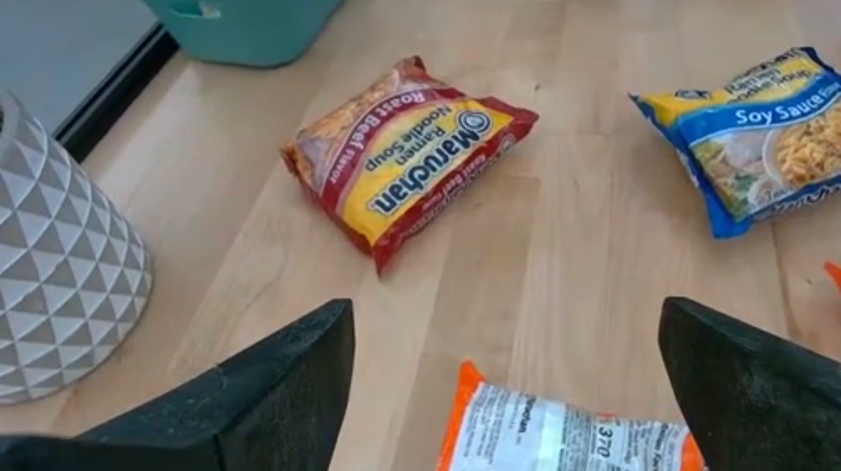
Two claims: the blue-yellow packet at (x=788, y=136) is to the left of the potted green plant, or the blue-yellow packet at (x=788, y=136) is to the right of the potted green plant, from the camera's view. Which direction appears in the true claim: right or left?
Right.
Would a person facing the camera need to reach to their left to get the potted green plant?
No.
